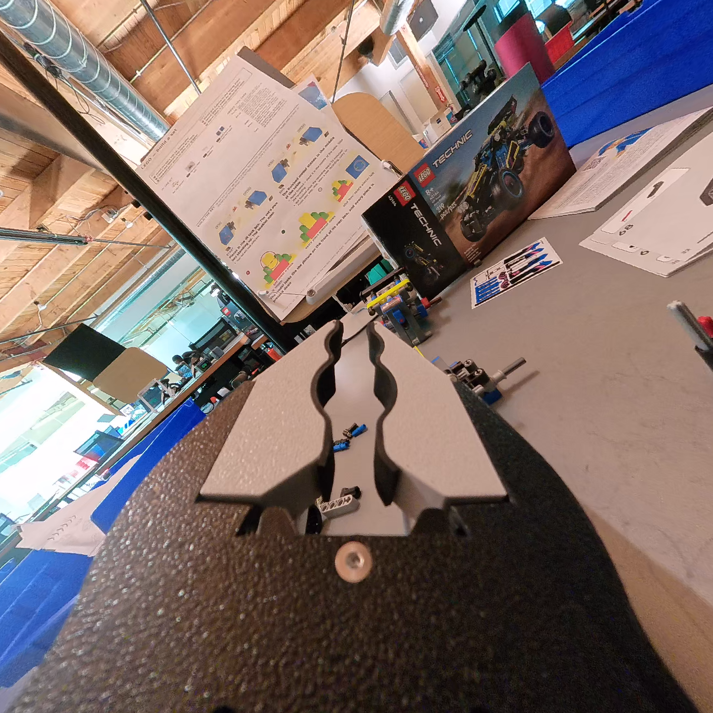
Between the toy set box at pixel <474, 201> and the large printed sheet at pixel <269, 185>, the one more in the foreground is the toy set box.
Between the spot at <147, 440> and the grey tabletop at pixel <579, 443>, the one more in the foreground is the grey tabletop at pixel <579, 443>.
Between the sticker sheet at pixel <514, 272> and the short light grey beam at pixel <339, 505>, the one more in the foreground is the short light grey beam.
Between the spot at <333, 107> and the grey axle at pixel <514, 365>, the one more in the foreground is the grey axle at pixel <514, 365>.
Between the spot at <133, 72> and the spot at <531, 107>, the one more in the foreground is the spot at <531, 107>.
